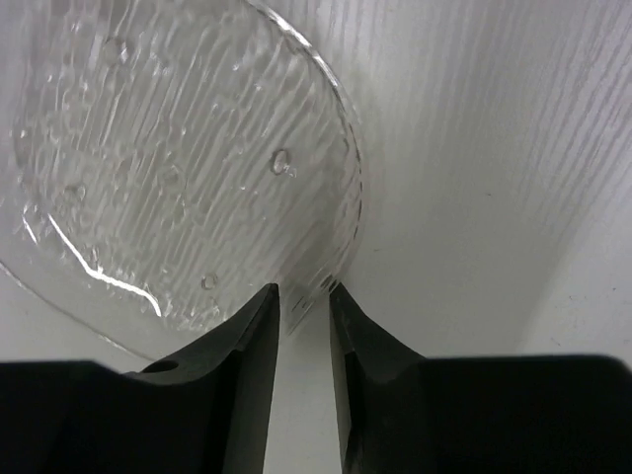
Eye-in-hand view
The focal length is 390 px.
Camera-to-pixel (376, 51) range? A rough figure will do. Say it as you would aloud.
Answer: Twelve centimetres
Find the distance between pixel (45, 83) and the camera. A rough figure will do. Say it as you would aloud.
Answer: Fourteen centimetres
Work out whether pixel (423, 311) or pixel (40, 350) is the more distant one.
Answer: Pixel (40, 350)
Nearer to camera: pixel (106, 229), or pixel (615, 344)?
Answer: Pixel (615, 344)
